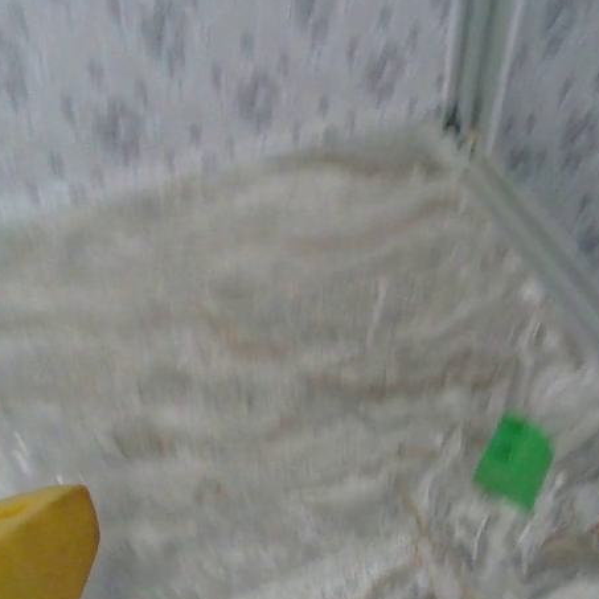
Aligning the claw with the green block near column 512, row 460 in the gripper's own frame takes 8 cm right and 10 cm down.
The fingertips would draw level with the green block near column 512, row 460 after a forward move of 12 cm.
